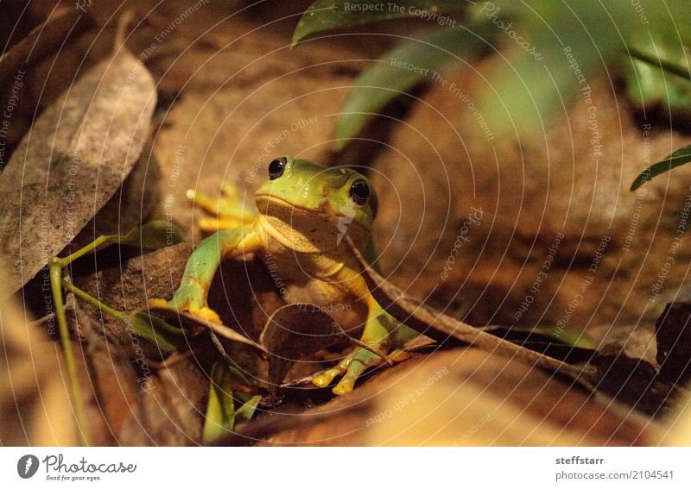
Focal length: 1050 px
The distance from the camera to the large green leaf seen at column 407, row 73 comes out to 220mm.
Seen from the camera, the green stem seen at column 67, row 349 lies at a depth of 209mm.
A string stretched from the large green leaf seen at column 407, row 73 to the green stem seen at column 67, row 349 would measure 89mm.
